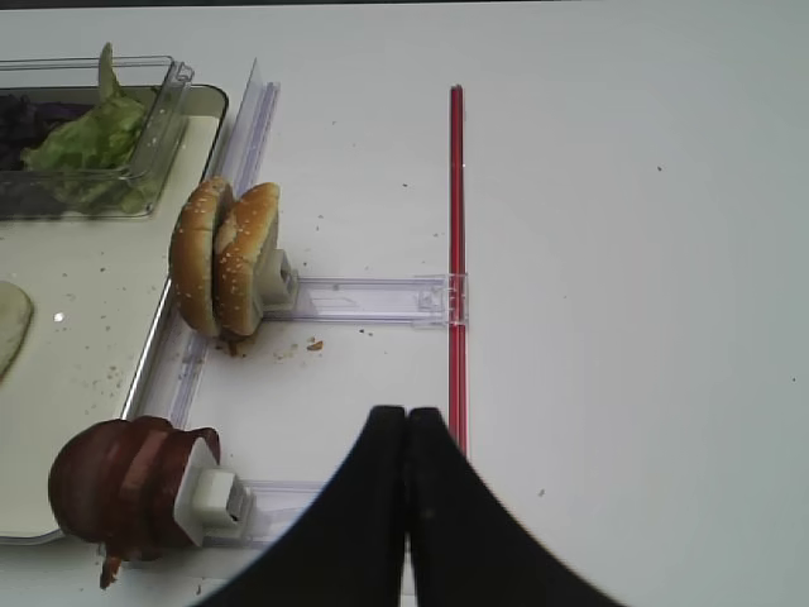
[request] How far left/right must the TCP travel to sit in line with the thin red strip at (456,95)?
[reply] 4.5 cm to the right
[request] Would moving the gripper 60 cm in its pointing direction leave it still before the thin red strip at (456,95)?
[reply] No
